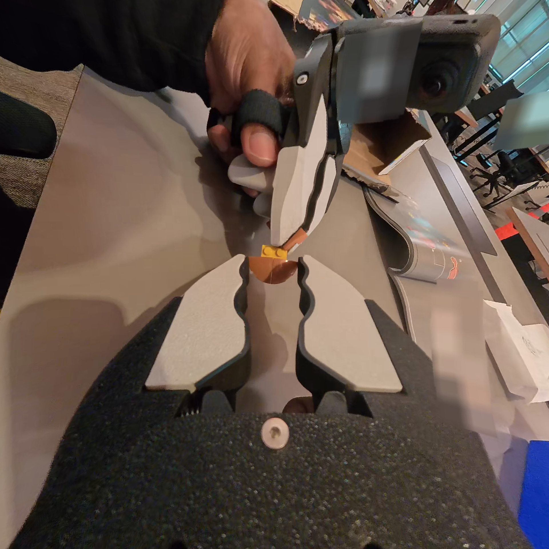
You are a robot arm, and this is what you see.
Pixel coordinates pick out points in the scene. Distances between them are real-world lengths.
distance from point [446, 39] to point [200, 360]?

20.7 centimetres

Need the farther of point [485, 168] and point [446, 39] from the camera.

point [485, 168]

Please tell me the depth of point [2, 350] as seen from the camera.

10.7 centimetres

